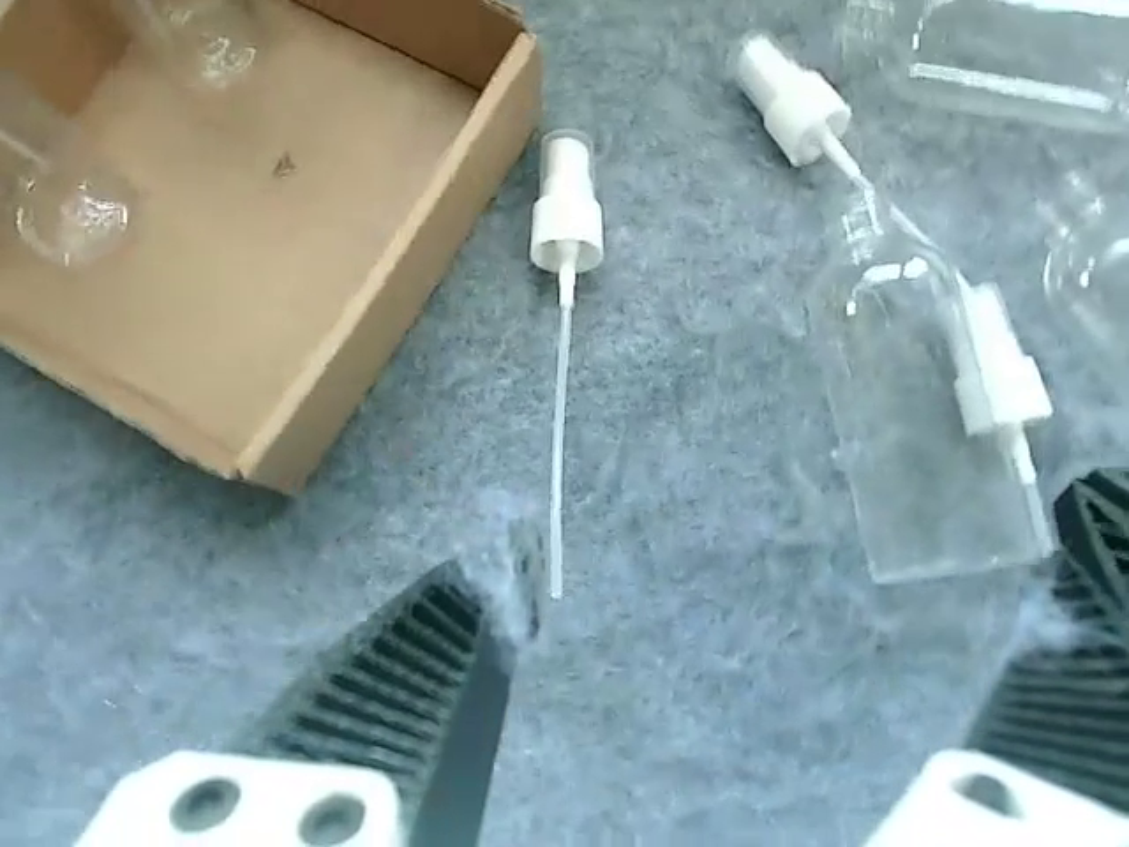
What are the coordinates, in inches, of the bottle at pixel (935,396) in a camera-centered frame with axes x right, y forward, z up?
(4.6, 9.8, 0.3)

